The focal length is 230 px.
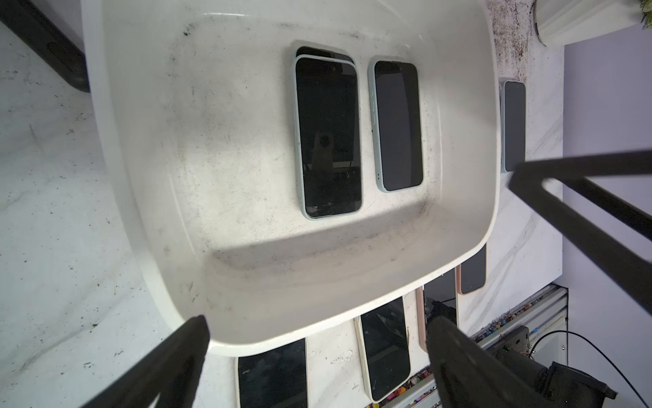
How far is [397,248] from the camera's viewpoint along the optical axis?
0.29 m

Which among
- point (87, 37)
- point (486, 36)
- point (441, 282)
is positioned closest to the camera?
point (87, 37)

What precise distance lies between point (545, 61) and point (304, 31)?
0.55m

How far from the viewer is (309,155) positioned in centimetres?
23.5

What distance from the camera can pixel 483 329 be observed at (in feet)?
1.41

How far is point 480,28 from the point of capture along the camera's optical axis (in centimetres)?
25.6

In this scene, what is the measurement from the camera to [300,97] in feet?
0.74

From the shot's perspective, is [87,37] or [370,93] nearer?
[87,37]

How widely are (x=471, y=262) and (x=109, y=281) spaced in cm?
46.8

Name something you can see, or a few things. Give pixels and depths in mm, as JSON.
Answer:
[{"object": "single phone", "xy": [397, 125], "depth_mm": 294}]

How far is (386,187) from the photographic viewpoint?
0.29m

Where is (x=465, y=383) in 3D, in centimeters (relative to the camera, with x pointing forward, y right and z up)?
(8.0, 5.1, -5.9)

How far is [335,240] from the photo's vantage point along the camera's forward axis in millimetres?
272

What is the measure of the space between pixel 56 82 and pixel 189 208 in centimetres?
12.0

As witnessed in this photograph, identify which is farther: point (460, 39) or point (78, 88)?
point (460, 39)

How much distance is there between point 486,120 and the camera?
28.3 centimetres

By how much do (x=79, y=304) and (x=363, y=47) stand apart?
355 mm

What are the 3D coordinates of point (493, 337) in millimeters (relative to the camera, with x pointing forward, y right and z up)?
(440, 333, -246)
